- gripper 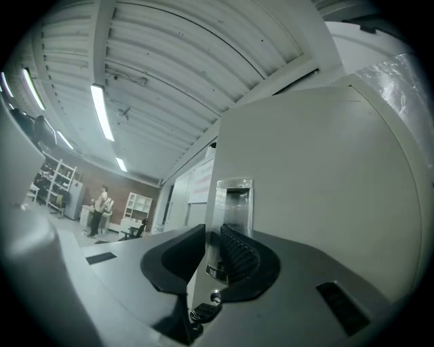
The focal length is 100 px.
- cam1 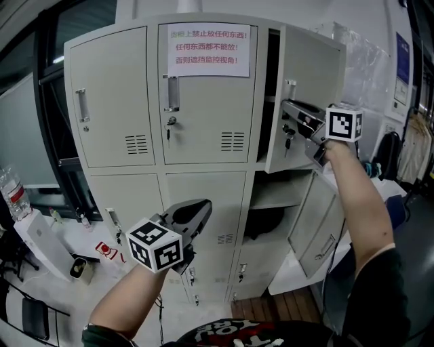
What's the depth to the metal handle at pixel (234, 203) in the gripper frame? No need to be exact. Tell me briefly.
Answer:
Approximately 11 centimetres.
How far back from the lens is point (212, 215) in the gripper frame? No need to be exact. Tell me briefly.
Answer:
Estimated at 12 centimetres.
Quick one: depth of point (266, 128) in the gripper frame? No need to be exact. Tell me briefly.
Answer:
12 centimetres.
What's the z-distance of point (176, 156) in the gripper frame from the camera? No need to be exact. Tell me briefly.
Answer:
About 254 centimetres from the camera.
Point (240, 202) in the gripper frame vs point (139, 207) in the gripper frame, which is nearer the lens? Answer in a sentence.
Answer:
It's point (240, 202) in the gripper frame.
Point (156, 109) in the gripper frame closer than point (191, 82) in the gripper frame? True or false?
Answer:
False.
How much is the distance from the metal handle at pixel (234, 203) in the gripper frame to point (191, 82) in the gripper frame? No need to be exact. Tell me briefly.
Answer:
Close to 140 centimetres.
